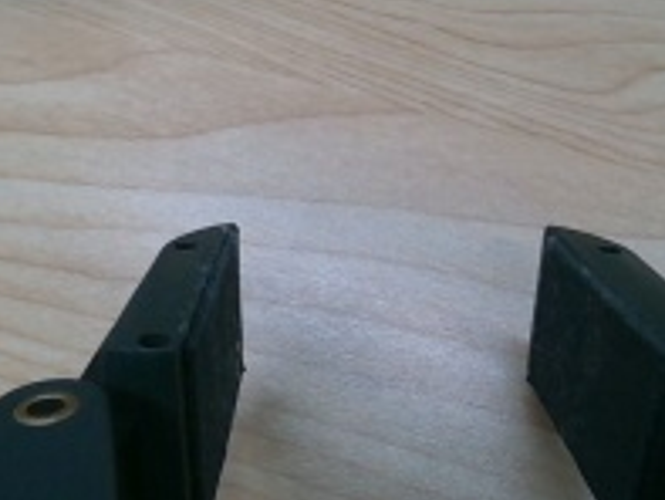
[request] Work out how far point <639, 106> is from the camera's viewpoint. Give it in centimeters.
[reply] roughly 13.6cm
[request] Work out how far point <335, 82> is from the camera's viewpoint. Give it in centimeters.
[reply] roughly 14.6cm
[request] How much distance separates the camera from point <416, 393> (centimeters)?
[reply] roughly 11.2cm
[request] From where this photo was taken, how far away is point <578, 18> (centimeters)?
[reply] roughly 14.9cm
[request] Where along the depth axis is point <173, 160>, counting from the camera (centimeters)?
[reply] roughly 14.0cm
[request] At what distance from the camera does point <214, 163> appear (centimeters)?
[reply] roughly 13.8cm
